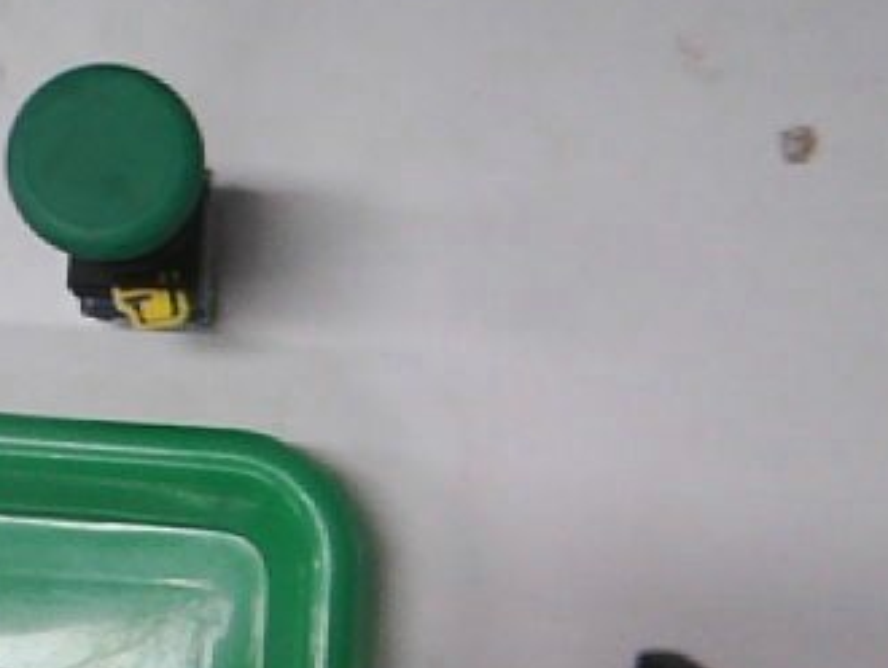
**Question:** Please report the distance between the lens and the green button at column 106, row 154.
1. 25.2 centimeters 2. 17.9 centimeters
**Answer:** 1.

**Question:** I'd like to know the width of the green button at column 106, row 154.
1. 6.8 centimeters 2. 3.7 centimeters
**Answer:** 2.

